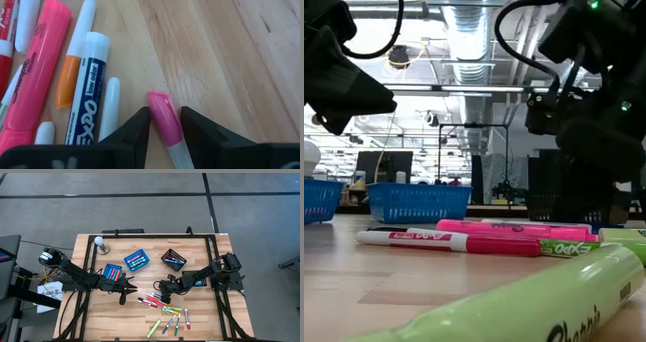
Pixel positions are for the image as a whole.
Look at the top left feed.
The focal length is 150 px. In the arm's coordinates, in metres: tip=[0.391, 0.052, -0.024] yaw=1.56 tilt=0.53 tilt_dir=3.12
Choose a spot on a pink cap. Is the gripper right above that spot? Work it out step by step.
Pink cap: pixel (161, 110)
Going straight down, the gripper lands at: (165, 111)
Gap right in the image ≈ -0.004 m
Gap up in the image ≈ 0.000 m
Image right, in the arm's axes = (cos(yaw), sin(yaw)) = (cos(1.56), sin(1.56)) = (0.011, 1.000)
Image up, in the arm's axes = (-sin(yaw), cos(yaw)) = (-1.000, 0.011)
Move = gap right × image right + gap up × image up = -0.004 × (0.011, 1.000) + 0.000 × (-1.000, 0.011) = (0.000, -0.004) m
Goal = tip + move = (0.391, 0.052) + (0.000, -0.004) = (0.391, 0.048) m
Length of the move = √(0.000² + (-0.004)²) = 0.004 m
Lined up (within 0.02 m)? 0.004 < 0.02, so yes
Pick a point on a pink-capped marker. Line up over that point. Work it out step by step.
Pink-capped marker: pixel (165, 120)
Going straight down, the gripper lands at: (165, 111)
Gap right in the image ≈ -0.002 m
Gap up in the image ≈ -0.006 m
Image right, in the arm's axes = (cos(yaw), sin(yaw)) = (cos(1.56), sin(1.56)) = (0.011, 1.000)
Image up, in the arm's axes = (-sin(yaw), cos(yaw)) = (-1.000, 0.011)
Move = gap right × image right + gap up × image up = -0.002 × (0.011, 1.000) + (-0.006) × (-1.000, 0.011) = (0.006, -0.002) m
Goal = tip + move = (0.391, 0.052) + (0.006, -0.002) = (0.397, 0.050) m
Length of the move = √(0.006² + (-0.002)²) = 0.006 m
Lined up before the move (within 0.02 m)? 0.006 < 0.02, so yes
